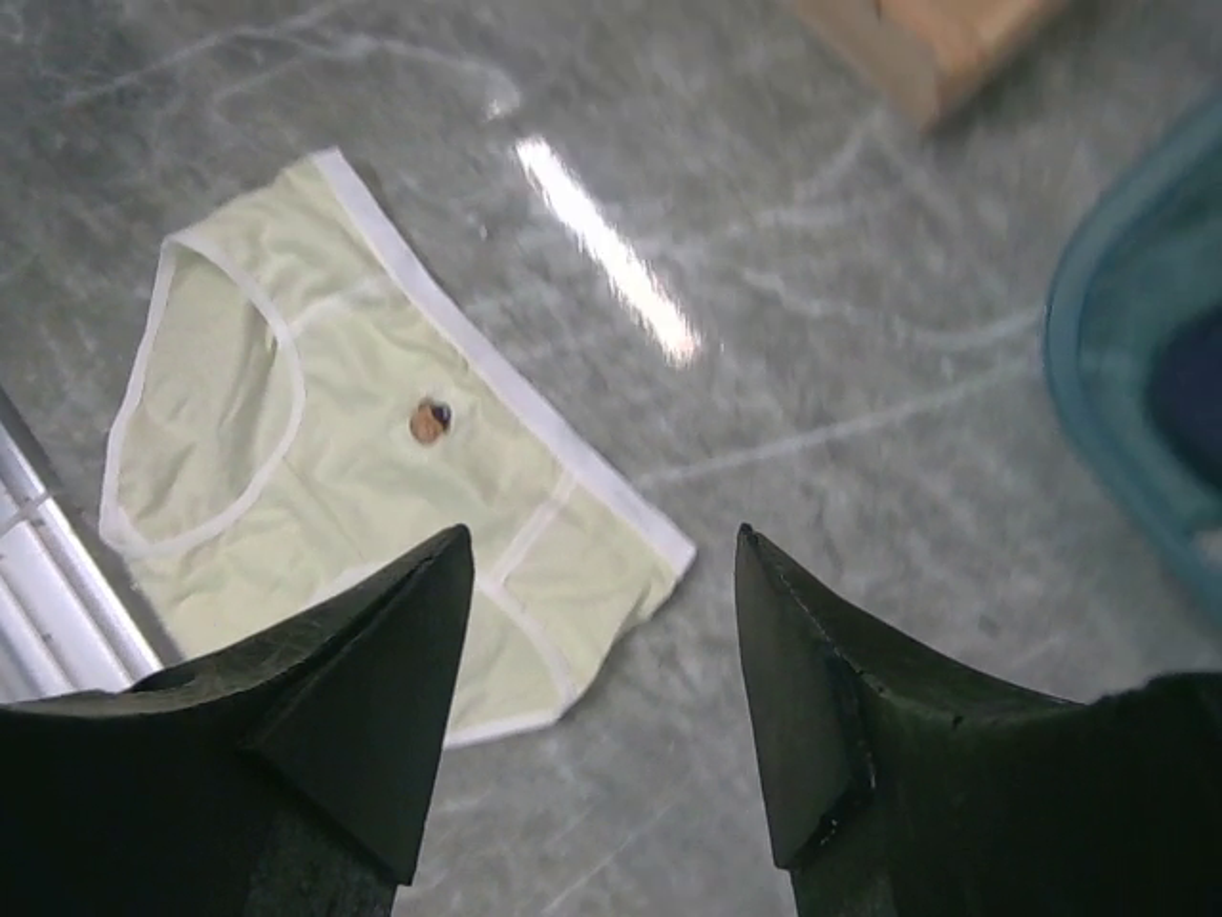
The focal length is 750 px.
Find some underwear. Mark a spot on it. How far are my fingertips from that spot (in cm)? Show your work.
Where the fingertips would meet: at (598, 547), depth ≈ 14.9 cm
Underwear: at (316, 419), depth ≈ 37.2 cm
Forward = object depth − fingertip depth = 37.2 − 14.9 = 22.3 cm
Right of the fingertips ≈ -14.8 cm
Down from the fingertips ≈ -3.6 cm
Total distance = √(forward² + right² + down²) = √(22.3² + (-14.8)² + (-3.6)²) = 27.0 cm
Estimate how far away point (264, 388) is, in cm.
37.7
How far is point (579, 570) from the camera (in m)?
0.350
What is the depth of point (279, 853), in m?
0.071
